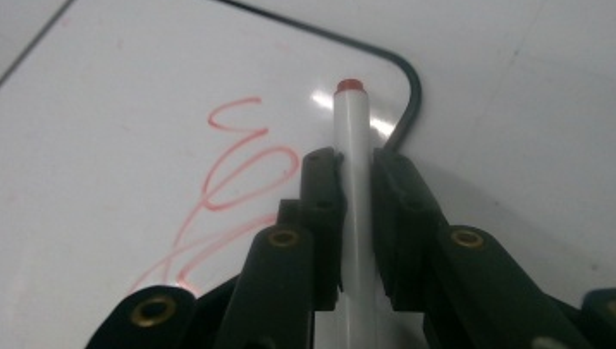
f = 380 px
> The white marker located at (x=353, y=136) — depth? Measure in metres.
Close to 0.102 metres.
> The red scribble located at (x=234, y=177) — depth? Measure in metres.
Close to 0.135 metres.
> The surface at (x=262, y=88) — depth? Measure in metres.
Close to 0.146 metres.
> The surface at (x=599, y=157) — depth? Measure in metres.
Close to 0.103 metres.
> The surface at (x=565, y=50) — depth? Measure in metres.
Close to 0.116 metres.
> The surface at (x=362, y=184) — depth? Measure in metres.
Close to 0.096 metres.
